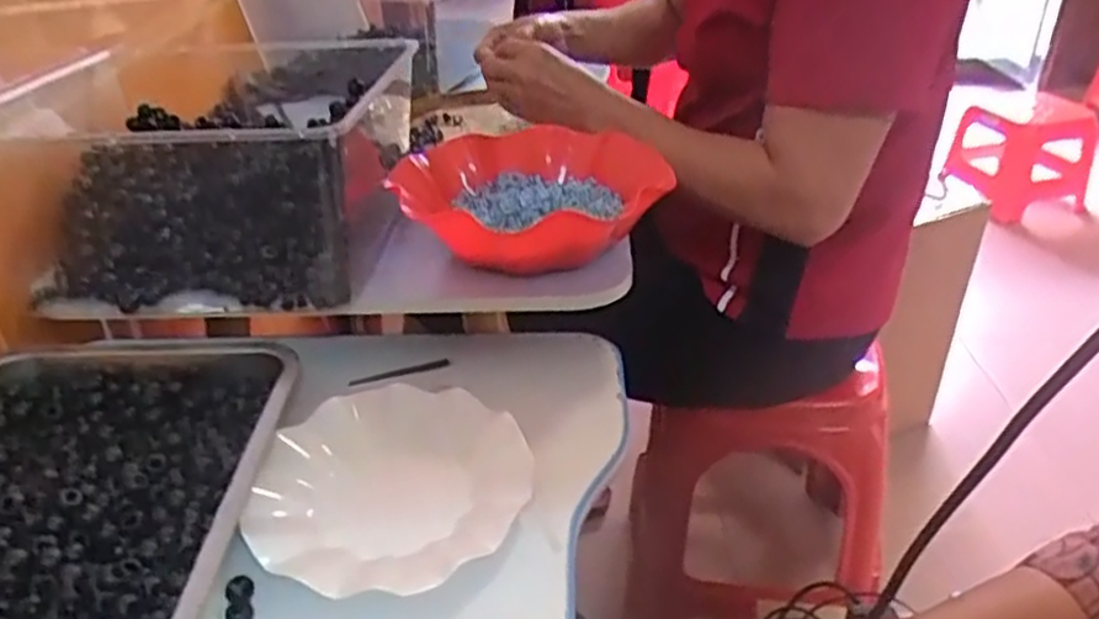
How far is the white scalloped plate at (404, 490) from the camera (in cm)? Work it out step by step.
Endpoints: (249, 495), (532, 493)
Actual size ≈ 18.9 cm
Size in the image = √((532 - 249)² + (495 - 493)²) = 283 px
Focal length ≈ 830 px
Distance from the camera = focal length × actual size / size in the image = 830 × 18.9 / 283 = 55.4 cm
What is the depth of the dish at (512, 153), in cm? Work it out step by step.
Endpoints: (402, 212), (675, 175)
Actual size ≈ 23.3 cm
Size in the image = √((675 - 402)² + (212 - 175)²) = 275 px
Distance from the camera = focal length × actual size / size in the image = 830 × 23.3 / 275 = 70.3 cm
